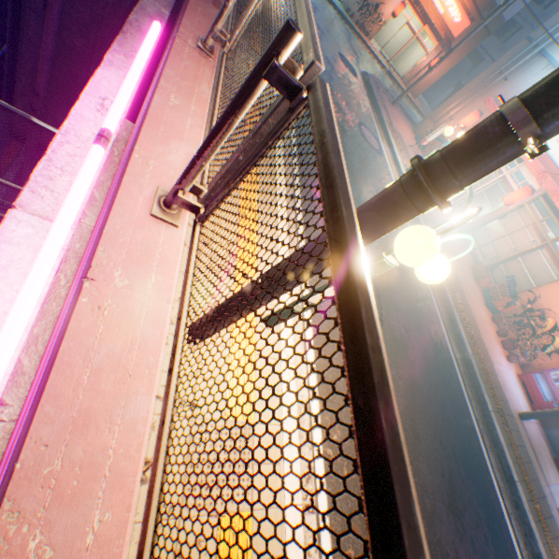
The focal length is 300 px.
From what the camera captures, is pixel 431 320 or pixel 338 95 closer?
pixel 431 320

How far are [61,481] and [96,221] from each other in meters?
2.20

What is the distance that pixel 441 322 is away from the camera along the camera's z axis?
8.16 metres

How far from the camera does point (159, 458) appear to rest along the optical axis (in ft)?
4.15

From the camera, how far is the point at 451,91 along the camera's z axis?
1189 inches

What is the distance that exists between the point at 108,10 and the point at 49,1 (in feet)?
6.32

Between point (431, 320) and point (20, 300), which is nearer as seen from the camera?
point (20, 300)

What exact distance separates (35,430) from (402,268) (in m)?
8.00

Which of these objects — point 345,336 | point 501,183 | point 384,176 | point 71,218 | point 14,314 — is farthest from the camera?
point 501,183

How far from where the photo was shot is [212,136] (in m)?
1.59

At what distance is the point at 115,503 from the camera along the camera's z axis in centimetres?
123

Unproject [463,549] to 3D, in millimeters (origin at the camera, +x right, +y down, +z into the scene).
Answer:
(2804, 4120, 4630)

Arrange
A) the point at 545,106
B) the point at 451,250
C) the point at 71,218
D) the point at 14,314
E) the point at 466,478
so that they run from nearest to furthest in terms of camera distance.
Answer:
the point at 545,106, the point at 14,314, the point at 71,218, the point at 466,478, the point at 451,250

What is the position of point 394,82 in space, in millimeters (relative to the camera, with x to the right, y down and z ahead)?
(8698, -14967, 23023)

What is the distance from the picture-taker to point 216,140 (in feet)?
5.25

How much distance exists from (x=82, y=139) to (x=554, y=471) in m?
12.8

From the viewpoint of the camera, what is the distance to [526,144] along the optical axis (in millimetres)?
1119

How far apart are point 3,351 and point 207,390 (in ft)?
5.57

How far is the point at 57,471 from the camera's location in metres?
1.15

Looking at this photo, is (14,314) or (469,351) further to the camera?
(469,351)

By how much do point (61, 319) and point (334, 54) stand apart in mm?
16167

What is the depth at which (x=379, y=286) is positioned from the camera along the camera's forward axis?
6.60 meters

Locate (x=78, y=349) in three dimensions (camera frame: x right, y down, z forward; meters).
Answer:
(-0.94, 0.32, 1.37)
